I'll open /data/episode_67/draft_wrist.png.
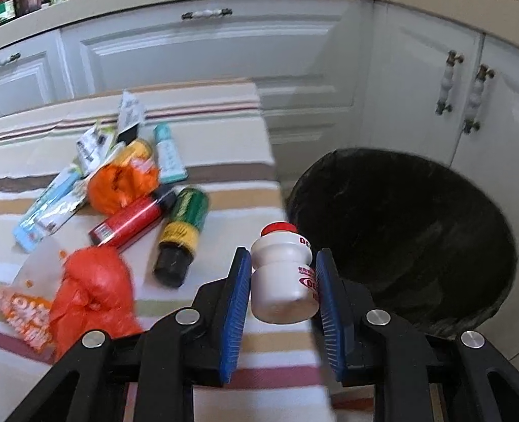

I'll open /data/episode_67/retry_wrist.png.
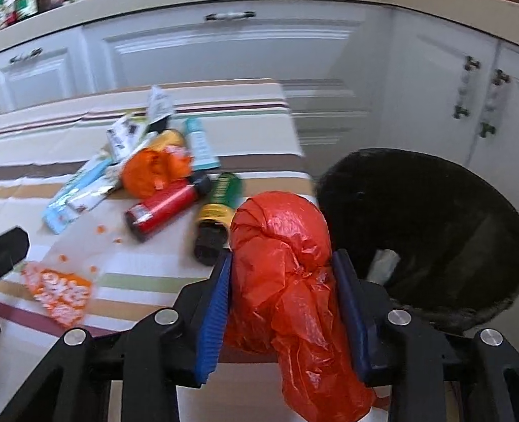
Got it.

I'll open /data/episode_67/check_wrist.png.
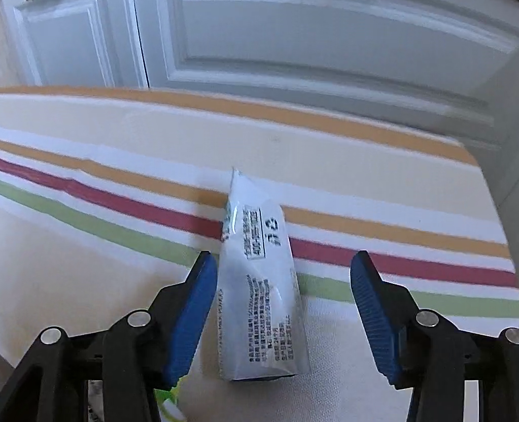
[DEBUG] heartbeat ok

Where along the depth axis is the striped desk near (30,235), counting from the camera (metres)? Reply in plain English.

0.16 m, roughly.

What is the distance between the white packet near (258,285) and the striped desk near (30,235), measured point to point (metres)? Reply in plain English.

I get 0.15 m.

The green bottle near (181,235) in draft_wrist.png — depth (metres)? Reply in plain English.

Roughly 0.18 m.

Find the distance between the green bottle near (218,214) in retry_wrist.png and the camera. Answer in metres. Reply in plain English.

Roughly 0.19 m.

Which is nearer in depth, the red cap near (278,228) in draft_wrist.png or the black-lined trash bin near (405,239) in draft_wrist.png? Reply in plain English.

The red cap, by the look of it.

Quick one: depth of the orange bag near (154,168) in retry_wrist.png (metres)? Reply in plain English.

It's 0.22 m away.

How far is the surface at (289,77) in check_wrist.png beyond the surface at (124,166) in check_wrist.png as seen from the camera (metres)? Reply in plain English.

It's 0.31 m farther away.

